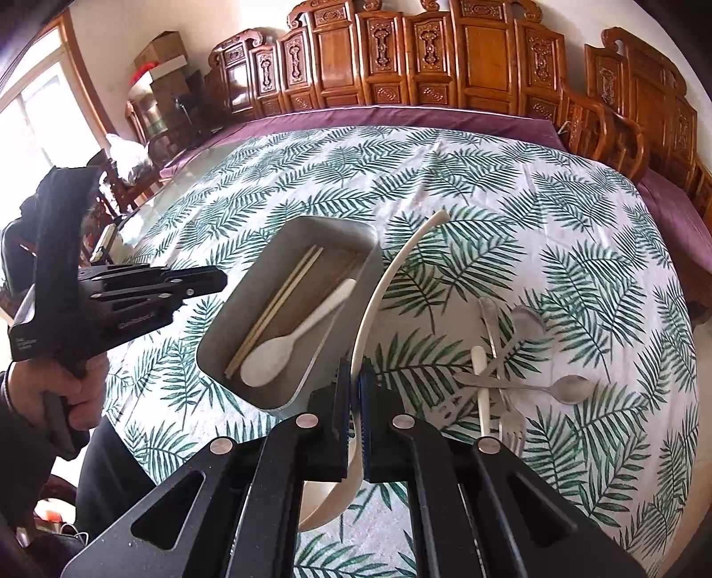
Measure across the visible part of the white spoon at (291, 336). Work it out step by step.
True span: about 15.9 cm
Edges: (245, 383), (349, 279)
Apparent span = sqrt((349 - 245)^2 + (383 - 279)^2) = 147 px
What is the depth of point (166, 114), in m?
1.174
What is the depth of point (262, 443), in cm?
7.3
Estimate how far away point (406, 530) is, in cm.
15.8
